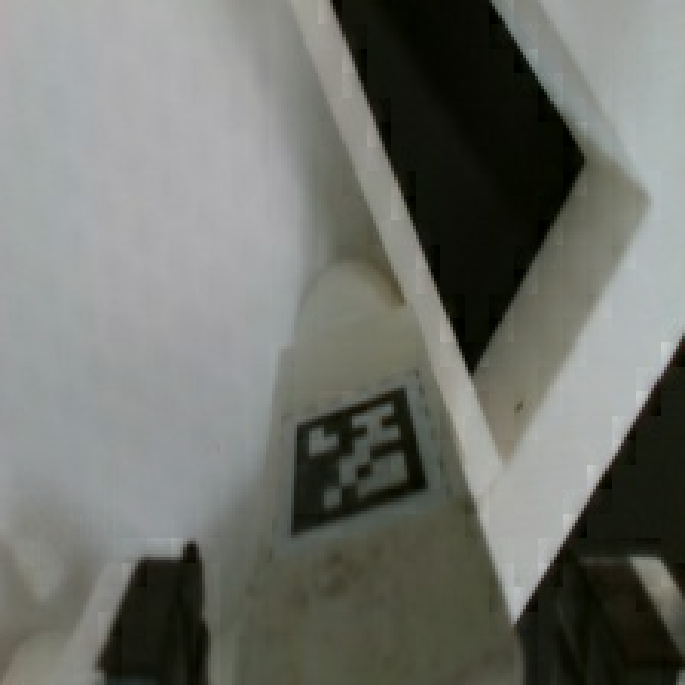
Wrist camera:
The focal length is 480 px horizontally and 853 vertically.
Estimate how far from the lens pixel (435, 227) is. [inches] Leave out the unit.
5.2

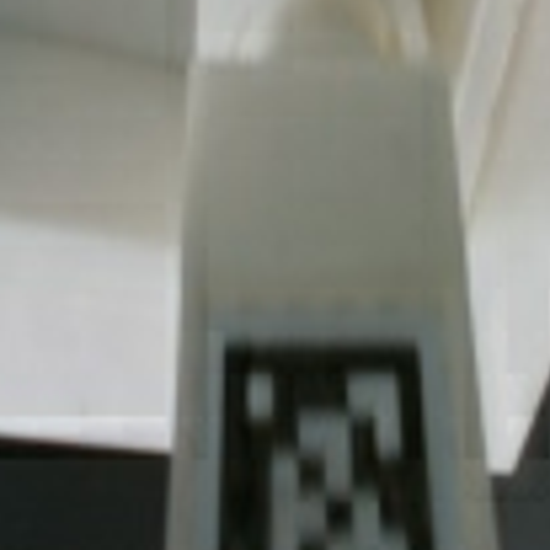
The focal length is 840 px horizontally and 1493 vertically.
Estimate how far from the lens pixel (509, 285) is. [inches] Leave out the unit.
5.2

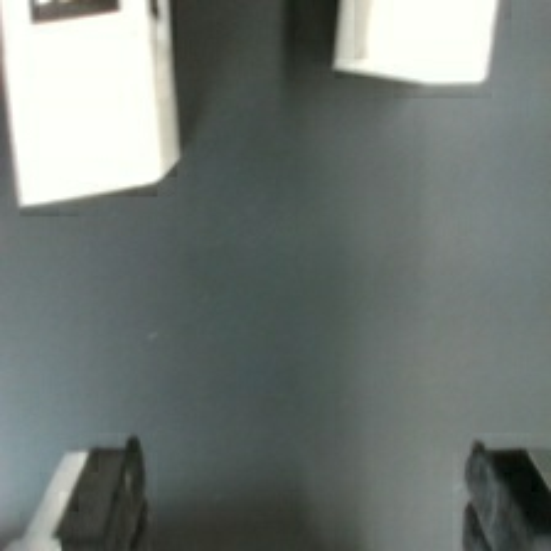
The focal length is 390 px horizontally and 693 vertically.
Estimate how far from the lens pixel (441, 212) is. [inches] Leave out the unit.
5.2

